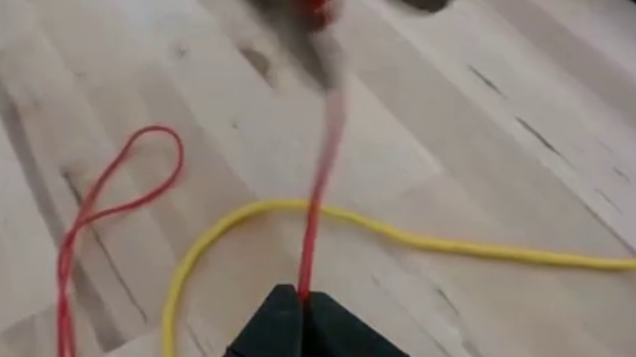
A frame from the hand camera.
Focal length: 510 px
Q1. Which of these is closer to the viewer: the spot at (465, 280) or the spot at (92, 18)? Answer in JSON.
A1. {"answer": "spot at (465, 280)"}

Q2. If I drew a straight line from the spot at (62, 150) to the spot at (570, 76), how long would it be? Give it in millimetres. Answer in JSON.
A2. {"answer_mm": 273}

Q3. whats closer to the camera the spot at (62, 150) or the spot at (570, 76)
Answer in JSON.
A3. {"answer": "spot at (62, 150)"}

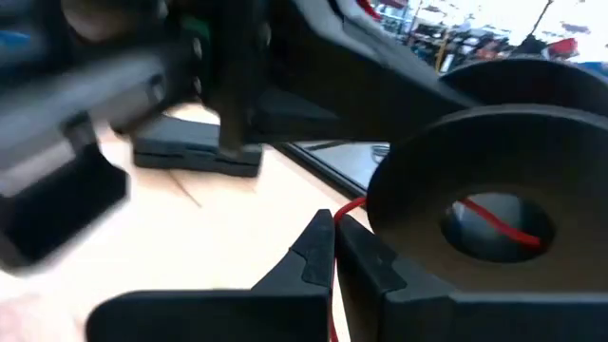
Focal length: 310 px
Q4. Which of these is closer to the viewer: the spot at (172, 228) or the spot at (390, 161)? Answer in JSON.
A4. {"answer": "spot at (390, 161)"}

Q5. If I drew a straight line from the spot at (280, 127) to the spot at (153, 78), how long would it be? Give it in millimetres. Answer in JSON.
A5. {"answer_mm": 43}

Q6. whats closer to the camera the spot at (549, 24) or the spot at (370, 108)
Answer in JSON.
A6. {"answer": "spot at (370, 108)"}

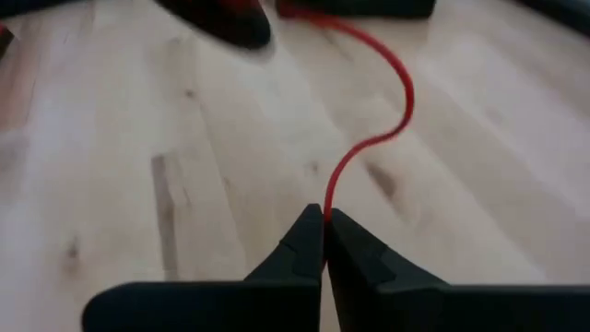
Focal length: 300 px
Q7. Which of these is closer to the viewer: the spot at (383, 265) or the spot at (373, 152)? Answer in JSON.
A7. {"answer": "spot at (383, 265)"}

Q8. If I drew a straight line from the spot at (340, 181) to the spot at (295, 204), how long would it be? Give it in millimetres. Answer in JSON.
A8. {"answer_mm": 32}

